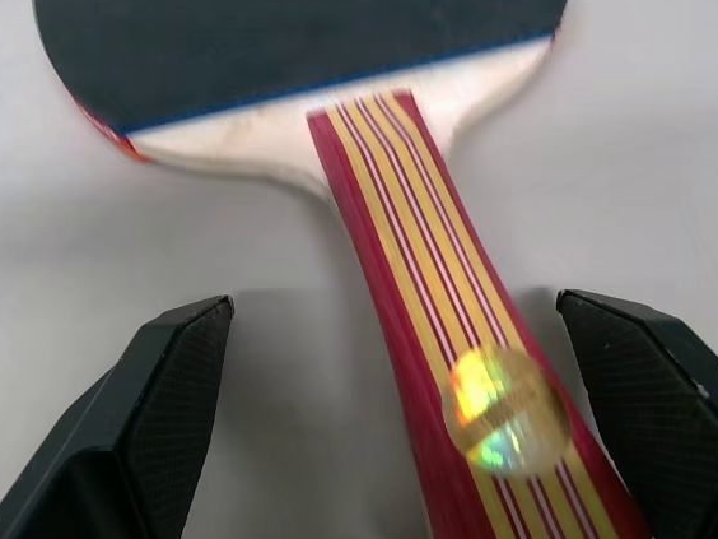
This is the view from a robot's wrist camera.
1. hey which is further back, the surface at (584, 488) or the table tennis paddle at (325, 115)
The table tennis paddle at (325, 115).
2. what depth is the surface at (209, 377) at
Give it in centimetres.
About 8.4 cm.
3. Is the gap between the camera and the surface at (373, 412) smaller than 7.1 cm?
No.
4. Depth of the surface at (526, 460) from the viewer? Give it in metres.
About 0.080 m.
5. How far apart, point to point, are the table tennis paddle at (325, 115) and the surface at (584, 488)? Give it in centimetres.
About 8.9 cm.
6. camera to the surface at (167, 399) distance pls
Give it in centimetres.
About 6.9 cm.
